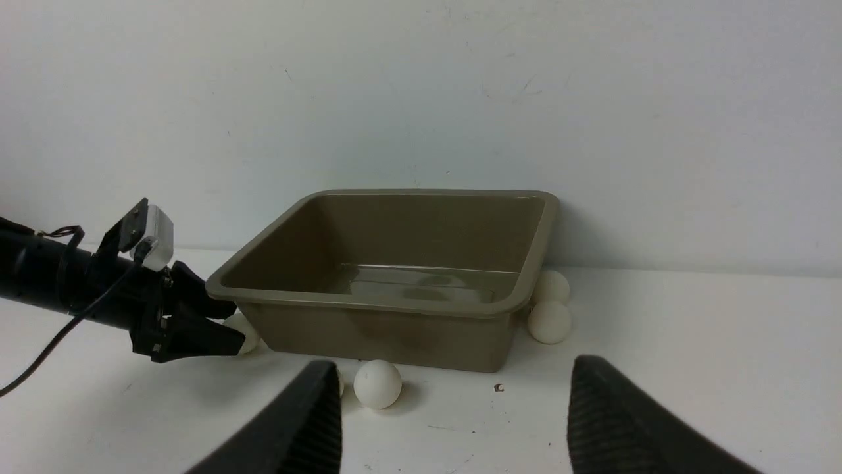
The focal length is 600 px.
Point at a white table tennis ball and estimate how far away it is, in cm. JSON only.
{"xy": [378, 384], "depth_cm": 49.9}
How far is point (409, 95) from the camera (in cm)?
63.6
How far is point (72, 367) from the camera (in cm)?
65.3
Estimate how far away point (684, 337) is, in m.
0.540
